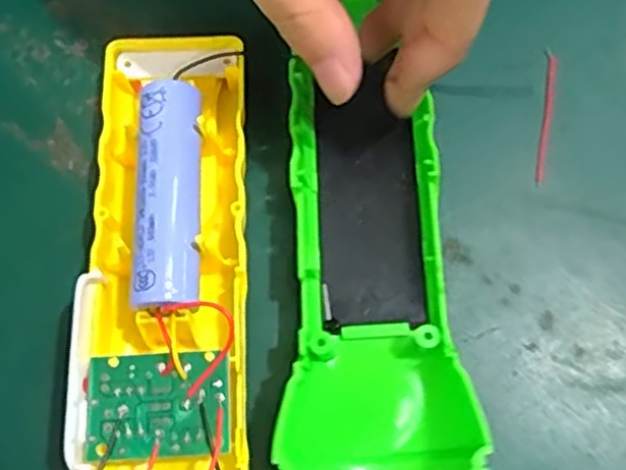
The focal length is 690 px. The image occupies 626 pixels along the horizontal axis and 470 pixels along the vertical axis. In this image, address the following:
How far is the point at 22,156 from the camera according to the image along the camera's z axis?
22.3 cm

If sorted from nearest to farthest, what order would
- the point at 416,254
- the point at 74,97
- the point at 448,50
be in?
the point at 448,50, the point at 416,254, the point at 74,97

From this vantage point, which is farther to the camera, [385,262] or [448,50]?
[385,262]

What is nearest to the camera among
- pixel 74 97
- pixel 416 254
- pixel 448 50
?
pixel 448 50

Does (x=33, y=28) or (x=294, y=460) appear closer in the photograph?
(x=294, y=460)

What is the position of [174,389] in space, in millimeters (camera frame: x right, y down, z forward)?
(-35, 39, 175)

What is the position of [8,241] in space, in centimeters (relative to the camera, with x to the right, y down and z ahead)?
(-9.4, 0.2, 21.6)

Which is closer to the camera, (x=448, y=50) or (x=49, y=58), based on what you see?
(x=448, y=50)

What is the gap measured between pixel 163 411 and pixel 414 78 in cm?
10.7

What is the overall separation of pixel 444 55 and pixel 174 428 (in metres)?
0.114

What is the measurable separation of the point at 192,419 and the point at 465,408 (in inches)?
2.69

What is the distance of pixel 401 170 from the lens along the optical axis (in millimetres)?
211

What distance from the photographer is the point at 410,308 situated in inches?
7.69

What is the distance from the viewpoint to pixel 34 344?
0.207 m

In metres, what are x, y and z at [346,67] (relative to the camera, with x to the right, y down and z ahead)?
(0.009, -0.042, 0.175)

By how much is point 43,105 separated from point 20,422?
0.328 ft

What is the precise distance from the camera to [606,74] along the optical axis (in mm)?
232

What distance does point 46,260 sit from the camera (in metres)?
0.214

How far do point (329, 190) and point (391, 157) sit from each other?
2.2 centimetres

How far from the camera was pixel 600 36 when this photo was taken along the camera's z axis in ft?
0.780

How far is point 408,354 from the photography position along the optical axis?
193 millimetres

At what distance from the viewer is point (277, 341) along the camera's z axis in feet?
0.676
